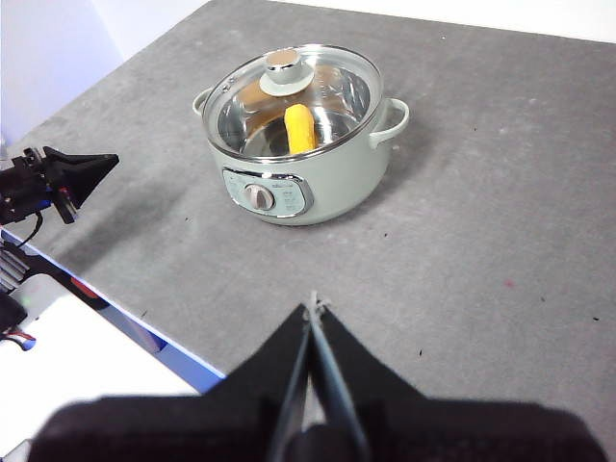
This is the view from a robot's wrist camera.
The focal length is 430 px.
(1) the depth at the spot at pixel (450, 346)?
Solution: 46.1 centimeters or so.
(2) Which of the spot at pixel (50, 142) and the yellow corn at (300, 127) is the camera farther from?
Solution: the spot at pixel (50, 142)
(3) How far is the spot at pixel (206, 49) from where the picture was taken?
Solution: Looks like 95.2 centimeters.
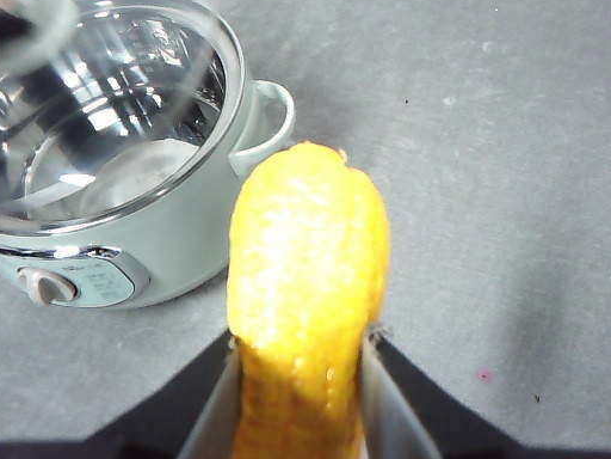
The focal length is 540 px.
(4) the depth at the yellow corn at (304, 275)?
Solution: 11.8 centimeters or so.
(5) Which of the spot at pixel (240, 91) and the spot at pixel (152, 176) is the camera farther from?
Solution: the spot at pixel (152, 176)
(6) How far is the spot at pixel (291, 38) from where the picture was taken?
Solution: Looks like 59.3 centimeters.
